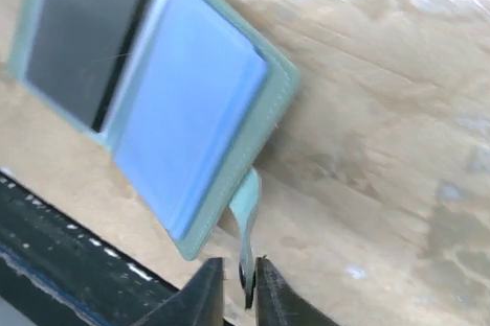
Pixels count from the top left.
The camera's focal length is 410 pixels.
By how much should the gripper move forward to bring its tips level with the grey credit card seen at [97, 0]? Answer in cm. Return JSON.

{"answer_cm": 11.7}

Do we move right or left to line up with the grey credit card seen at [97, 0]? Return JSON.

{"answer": "left"}

